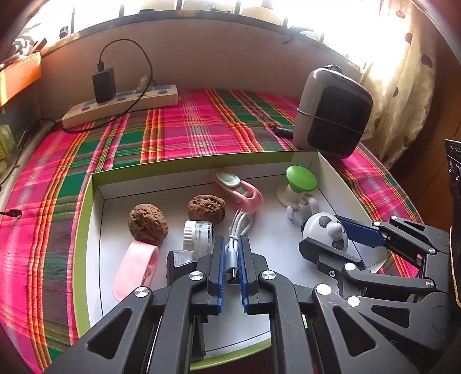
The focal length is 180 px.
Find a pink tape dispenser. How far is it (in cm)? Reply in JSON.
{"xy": [244, 194], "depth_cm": 15.1}
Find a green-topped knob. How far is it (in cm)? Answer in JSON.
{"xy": [301, 181], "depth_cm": 15.6}
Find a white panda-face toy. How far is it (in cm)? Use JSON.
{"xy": [324, 227], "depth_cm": 13.3}
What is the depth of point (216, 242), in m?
0.110
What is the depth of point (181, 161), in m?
0.146
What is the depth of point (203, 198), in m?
0.135
